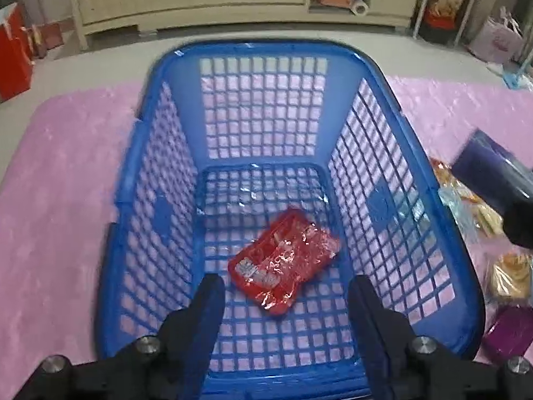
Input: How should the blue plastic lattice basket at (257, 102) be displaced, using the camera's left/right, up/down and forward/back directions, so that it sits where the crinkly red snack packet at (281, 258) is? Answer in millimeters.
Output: Right by 23 millimeters, down by 139 millimeters and back by 26 millimeters.
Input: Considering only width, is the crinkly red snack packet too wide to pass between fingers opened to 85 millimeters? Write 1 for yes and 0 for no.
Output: 0
